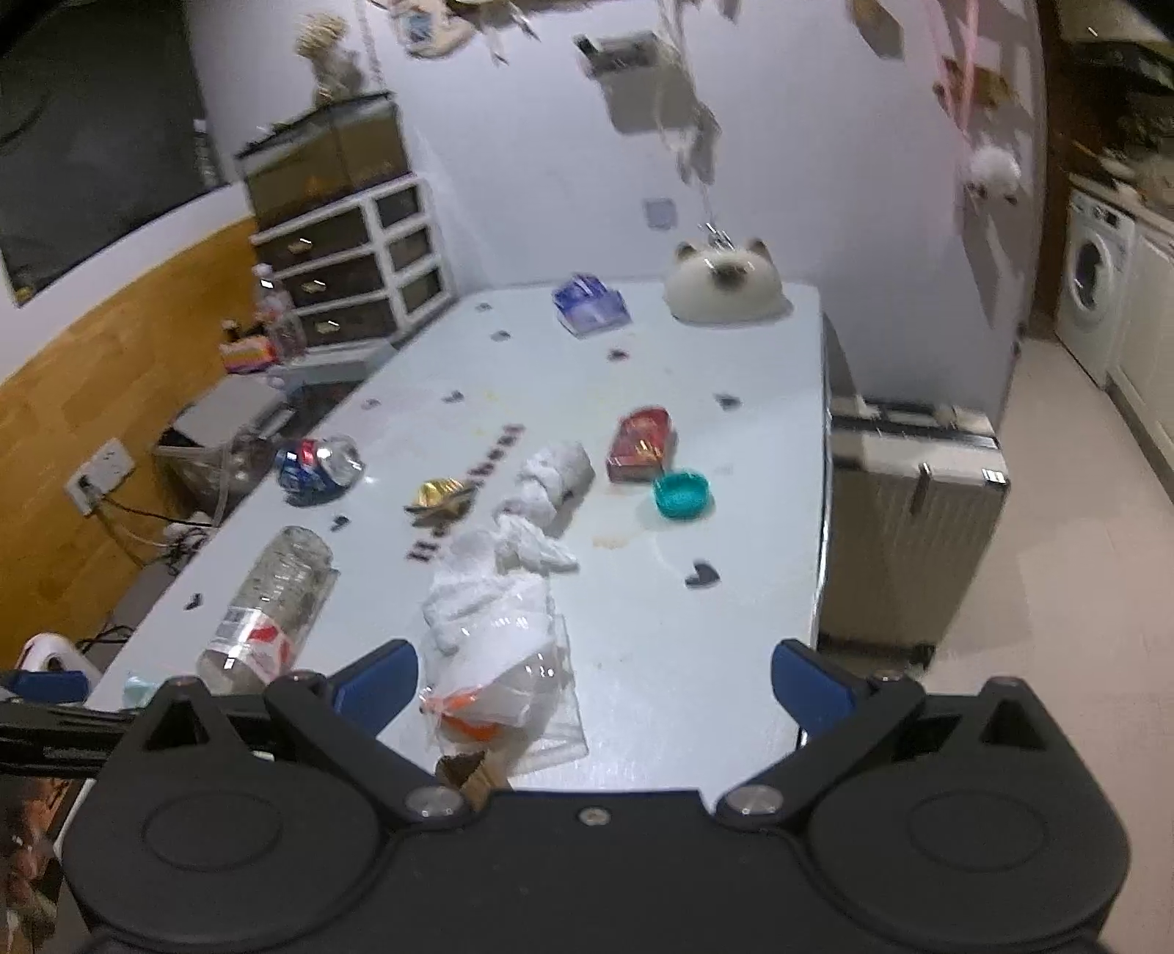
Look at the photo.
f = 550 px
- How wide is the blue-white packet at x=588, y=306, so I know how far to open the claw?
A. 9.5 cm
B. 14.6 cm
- A. 9.5 cm
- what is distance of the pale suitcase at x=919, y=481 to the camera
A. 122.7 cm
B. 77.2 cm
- B. 77.2 cm
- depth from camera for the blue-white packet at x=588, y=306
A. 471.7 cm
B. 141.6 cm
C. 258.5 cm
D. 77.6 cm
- D. 77.6 cm
